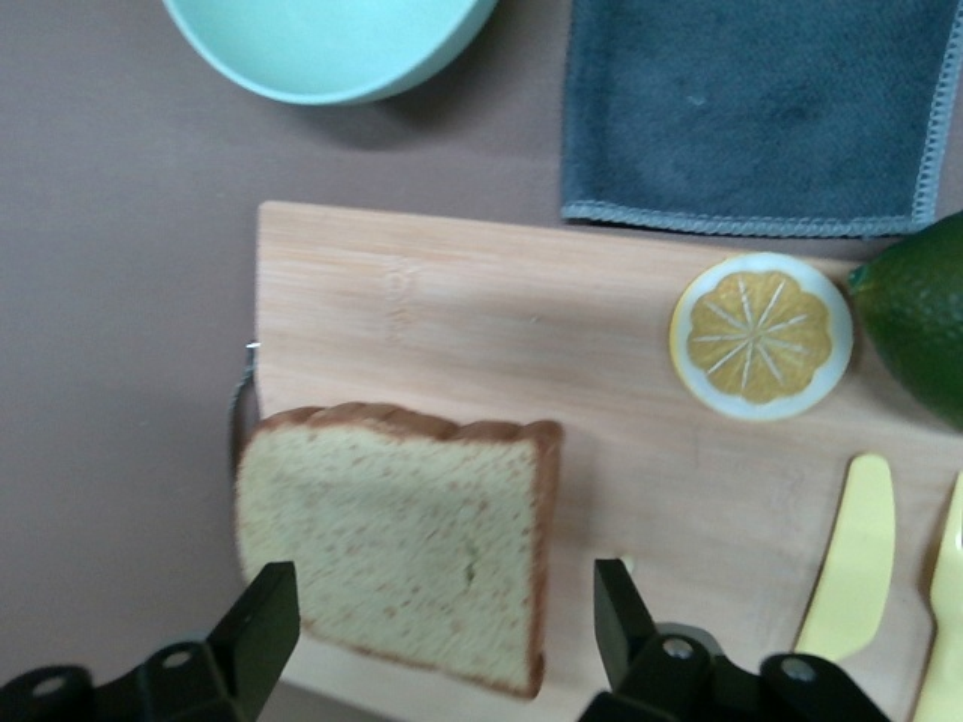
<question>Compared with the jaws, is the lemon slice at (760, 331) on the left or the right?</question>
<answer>right</answer>
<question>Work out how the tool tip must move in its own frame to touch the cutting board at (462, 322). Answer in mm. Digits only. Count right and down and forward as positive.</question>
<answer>(3, -67, 78)</answer>
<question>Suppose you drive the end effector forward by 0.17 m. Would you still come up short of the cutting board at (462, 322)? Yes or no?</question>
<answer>No.</answer>
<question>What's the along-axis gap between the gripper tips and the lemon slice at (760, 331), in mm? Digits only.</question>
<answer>42</answer>
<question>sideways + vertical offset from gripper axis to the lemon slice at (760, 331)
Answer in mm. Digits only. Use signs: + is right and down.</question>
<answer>(106, -66)</answer>
